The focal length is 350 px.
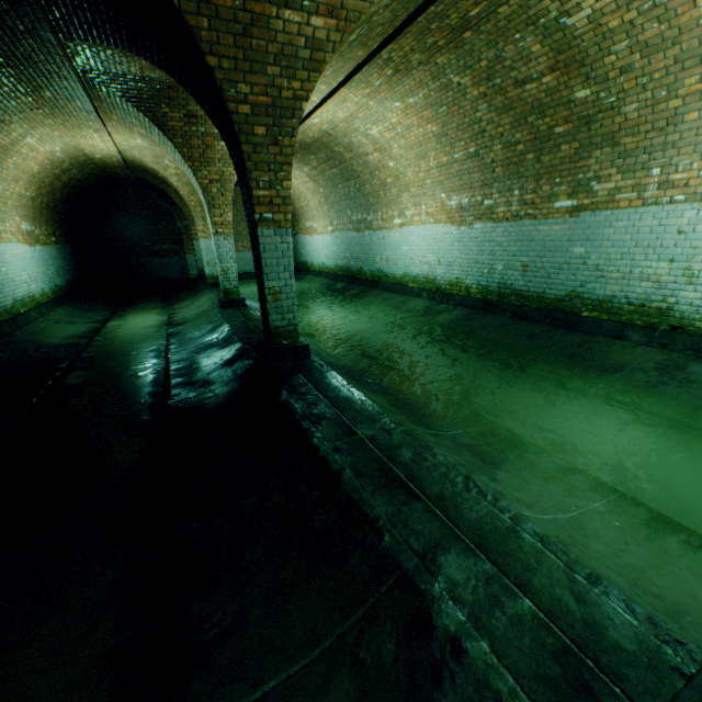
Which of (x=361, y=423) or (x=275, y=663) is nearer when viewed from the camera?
(x=275, y=663)

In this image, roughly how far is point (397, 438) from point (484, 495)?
34.2 inches

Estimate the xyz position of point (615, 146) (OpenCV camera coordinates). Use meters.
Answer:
(3.75, -2.90, 4.97)

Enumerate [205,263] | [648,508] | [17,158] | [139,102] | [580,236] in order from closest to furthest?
[648,508] < [580,236] < [139,102] < [17,158] < [205,263]

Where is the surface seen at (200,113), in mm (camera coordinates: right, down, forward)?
(-2993, -4712, 6965)

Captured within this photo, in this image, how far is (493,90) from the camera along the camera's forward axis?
579cm

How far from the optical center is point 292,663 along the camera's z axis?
5.57ft

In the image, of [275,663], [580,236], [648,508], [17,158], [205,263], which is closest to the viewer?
[275,663]

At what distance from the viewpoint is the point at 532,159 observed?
6082 mm

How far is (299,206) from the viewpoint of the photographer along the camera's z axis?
16484 mm

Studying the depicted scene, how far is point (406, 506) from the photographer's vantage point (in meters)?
2.25

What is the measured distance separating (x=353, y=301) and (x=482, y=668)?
1043cm

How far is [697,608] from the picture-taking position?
71.9 inches

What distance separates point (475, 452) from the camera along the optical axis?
323 centimetres

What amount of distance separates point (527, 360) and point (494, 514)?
408 centimetres

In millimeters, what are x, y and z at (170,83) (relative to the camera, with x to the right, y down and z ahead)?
(-3169, -4690, 6164)

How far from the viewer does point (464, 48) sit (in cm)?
529

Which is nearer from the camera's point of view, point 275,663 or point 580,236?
point 275,663

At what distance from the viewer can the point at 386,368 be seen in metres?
5.59

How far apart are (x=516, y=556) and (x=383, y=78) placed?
722cm

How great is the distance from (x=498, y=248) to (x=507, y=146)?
1818mm

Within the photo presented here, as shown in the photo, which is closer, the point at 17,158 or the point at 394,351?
the point at 394,351

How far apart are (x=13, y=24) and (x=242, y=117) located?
3187mm
